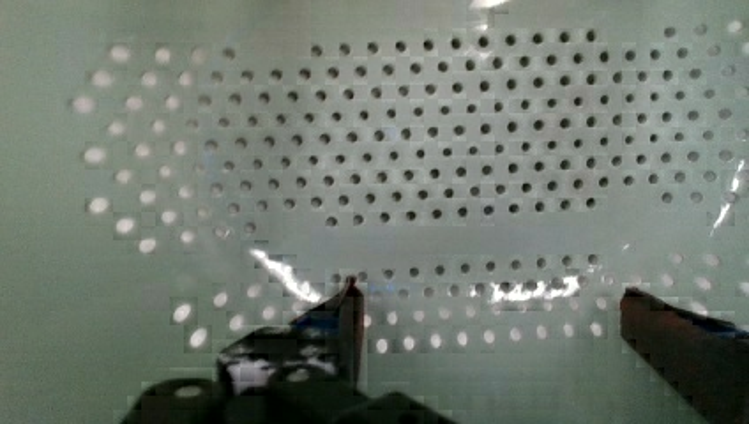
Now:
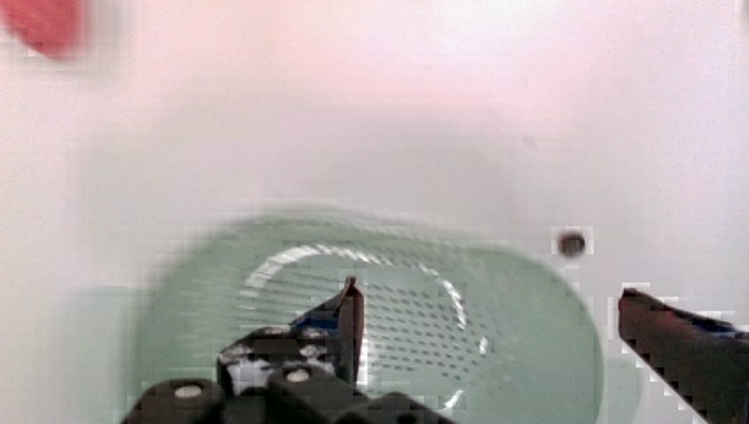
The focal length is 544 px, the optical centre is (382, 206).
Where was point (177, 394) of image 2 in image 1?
on the gripper
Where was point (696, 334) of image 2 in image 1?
on the gripper
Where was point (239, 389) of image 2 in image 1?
on the gripper
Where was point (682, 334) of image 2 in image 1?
on the gripper
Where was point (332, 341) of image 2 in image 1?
on the gripper
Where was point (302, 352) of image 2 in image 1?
on the gripper
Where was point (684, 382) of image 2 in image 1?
on the gripper
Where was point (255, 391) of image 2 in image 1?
on the gripper
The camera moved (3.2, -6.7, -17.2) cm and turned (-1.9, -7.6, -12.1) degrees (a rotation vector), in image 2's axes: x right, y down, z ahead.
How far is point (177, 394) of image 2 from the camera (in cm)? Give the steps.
In image 1: it moves with the camera, so can't triangulate
Estimated depth ≈ 9.6 cm
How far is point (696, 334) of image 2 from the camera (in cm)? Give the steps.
In image 1: it moves with the camera, so can't triangulate
Estimated depth ≈ 13.2 cm
